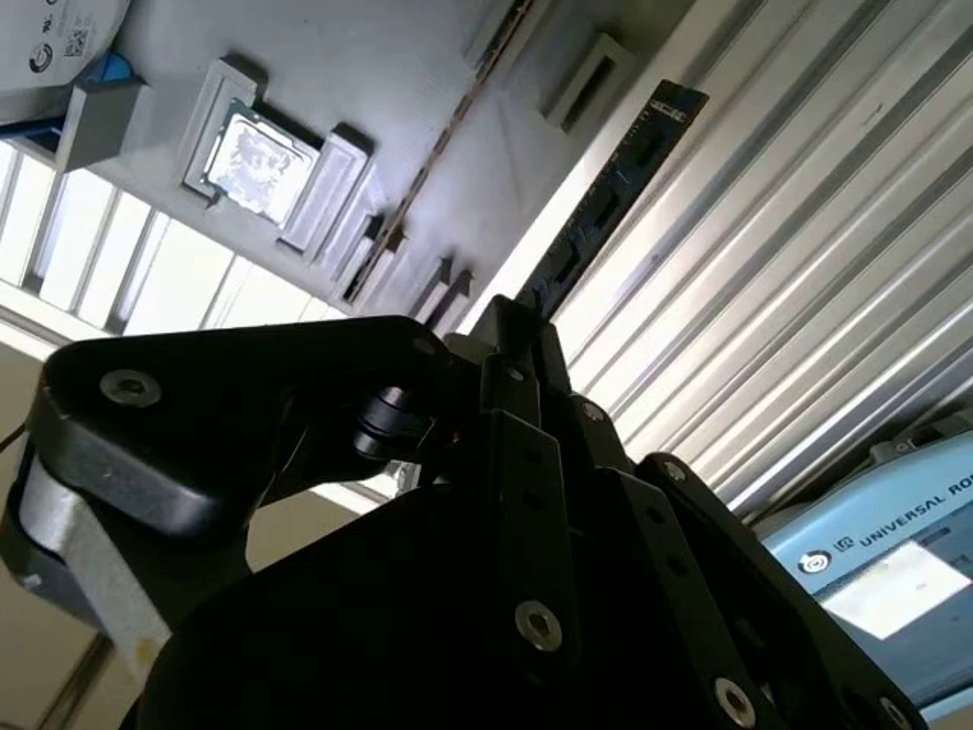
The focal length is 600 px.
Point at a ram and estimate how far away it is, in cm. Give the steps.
Pixel: (616, 189)
Edges: (533, 306), (686, 88)
Size in pixels = √((686 − 533)² + (306 − 88)²) = 266 px
True size ≈ 6.2 cm
Distance = focal length × true size ÷ size in pixels = 600 × 6.2 ÷ 266 = 14.0 cm
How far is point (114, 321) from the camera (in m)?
0.294
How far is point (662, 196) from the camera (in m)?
0.262
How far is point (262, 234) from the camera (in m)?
0.261
